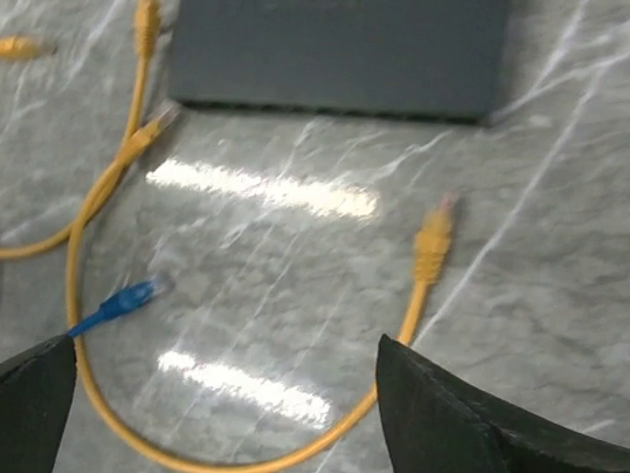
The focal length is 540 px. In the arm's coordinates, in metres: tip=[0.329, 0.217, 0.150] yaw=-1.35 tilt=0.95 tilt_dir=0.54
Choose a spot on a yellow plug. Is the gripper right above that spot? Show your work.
Yellow plug: pixel (433, 237)
Spot straight below the gripper: (343, 321)
Error right in the picture ≈ 0.044 m
Error up in the picture ≈ 0.040 m
Picture right, in the arm's axes = (cos(yaw), sin(yaw)) = (cos(-1.35), sin(-1.35)) = (0.219, -0.976)
Picture up, in the arm's axes = (-sin(yaw), cos(yaw)) = (0.976, 0.219)
Move = error right × picture right + error up × picture up = 0.044 × (0.219, -0.976) + 0.040 × (0.976, 0.219) = (0.049, -0.034) m
New position = tip + move = (0.329, 0.217) + (0.049, -0.034) = (0.378, 0.183) m
Length of the move = √(0.049² + (-0.034)²) = 0.060 m
Lined up (within 0.02 m)? 0.060 ≥ 0.02, so no
